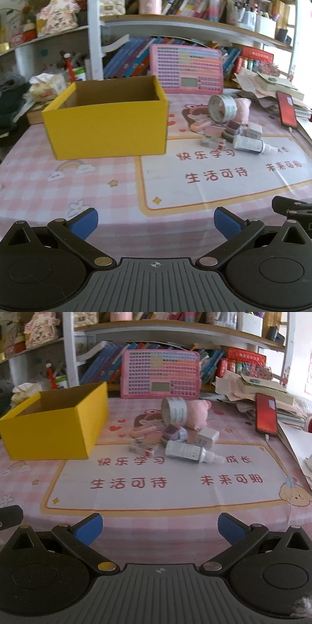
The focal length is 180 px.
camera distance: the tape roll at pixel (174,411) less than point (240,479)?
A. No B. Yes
A
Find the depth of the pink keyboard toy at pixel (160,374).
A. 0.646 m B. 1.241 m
A
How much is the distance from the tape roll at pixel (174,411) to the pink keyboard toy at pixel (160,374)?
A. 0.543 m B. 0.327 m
B
